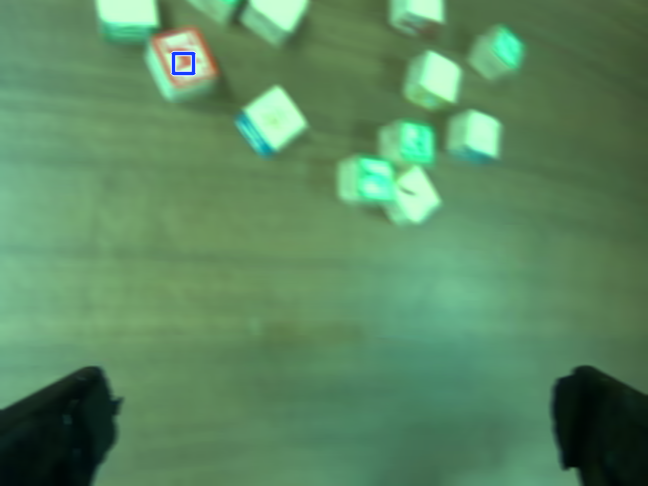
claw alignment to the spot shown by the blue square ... 9.5 centimeters to the left, 3.6 centimeters up
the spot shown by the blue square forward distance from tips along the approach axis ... 22.3 centimeters
